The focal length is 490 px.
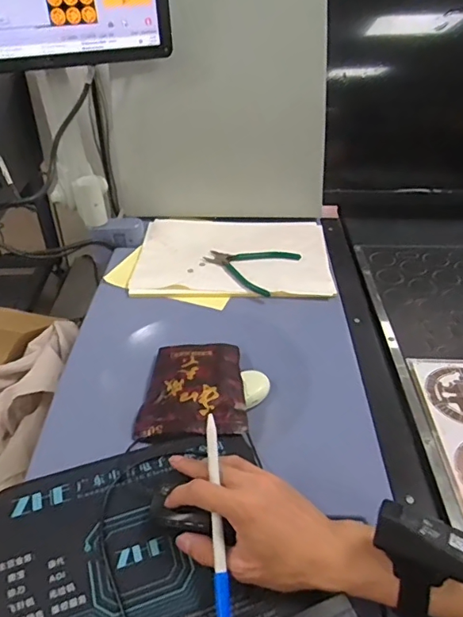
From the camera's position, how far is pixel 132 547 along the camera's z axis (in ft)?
1.396

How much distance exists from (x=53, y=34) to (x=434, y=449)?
0.696 m

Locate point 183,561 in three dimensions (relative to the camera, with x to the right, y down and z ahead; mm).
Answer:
(-40, 214, 414)

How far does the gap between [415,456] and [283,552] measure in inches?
7.54

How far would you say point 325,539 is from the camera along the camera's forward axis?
0.385 meters

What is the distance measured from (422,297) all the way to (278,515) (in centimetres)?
44.7

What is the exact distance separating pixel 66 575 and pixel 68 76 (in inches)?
26.03

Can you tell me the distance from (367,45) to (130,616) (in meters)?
1.604

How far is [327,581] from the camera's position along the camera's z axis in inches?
14.79

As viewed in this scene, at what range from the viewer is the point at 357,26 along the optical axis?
1466 mm

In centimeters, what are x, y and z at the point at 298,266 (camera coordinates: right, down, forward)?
(10.7, -6.6, 78.1)

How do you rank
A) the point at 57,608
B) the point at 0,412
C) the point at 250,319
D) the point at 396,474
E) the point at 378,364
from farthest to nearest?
the point at 0,412, the point at 250,319, the point at 378,364, the point at 396,474, the point at 57,608

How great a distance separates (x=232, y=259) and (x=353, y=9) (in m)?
1.075

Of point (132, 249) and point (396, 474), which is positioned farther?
point (132, 249)

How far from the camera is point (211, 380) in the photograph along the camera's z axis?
0.582 metres

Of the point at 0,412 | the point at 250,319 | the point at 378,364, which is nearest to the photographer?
the point at 378,364

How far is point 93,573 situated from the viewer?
0.409 metres

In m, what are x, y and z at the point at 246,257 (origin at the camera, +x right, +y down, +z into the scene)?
(0.025, -0.082, 0.788)

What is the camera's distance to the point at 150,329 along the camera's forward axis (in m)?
0.669

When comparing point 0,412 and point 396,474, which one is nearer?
point 396,474

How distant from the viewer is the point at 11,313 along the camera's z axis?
1261 mm

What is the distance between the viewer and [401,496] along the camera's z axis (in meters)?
0.468

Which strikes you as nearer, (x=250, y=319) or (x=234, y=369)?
(x=234, y=369)
